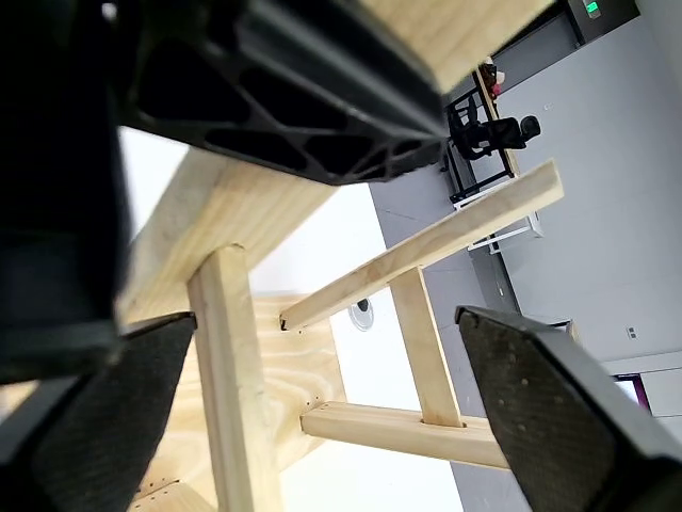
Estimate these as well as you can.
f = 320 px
depth from camera for the spot at pixel (117, 322)
Measure in millimetres. No need to be exact. 51 millimeters
The spot at pixel (509, 353) or the spot at pixel (38, 237), which one's closer? The spot at pixel (38, 237)
Tell me by how much the spot at pixel (301, 397) is farther from the camera than the spot at pixel (256, 398). Measure in millimetres. No need to be exact. 197 millimeters
